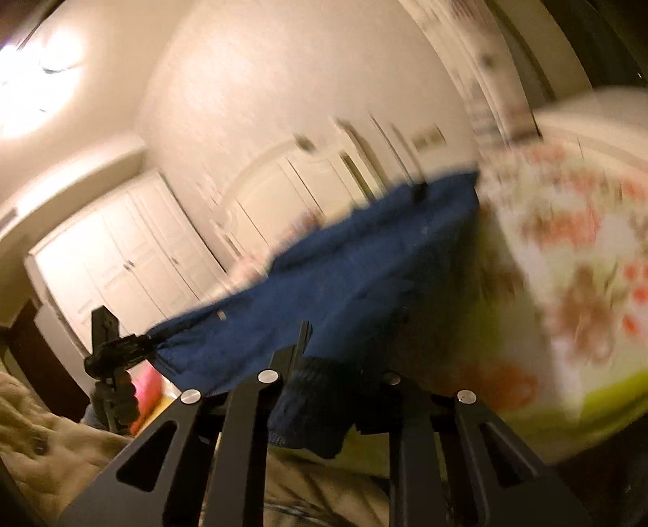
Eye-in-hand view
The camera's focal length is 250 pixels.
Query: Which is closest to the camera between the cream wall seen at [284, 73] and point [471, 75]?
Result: point [471, 75]
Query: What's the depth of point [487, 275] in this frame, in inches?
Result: 8.0 inches
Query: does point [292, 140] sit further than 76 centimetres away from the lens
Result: yes
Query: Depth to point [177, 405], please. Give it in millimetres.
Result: 63 millimetres
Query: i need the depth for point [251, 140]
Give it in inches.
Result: 60.2 inches
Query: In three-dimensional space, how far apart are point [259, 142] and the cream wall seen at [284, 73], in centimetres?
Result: 51.9 centimetres
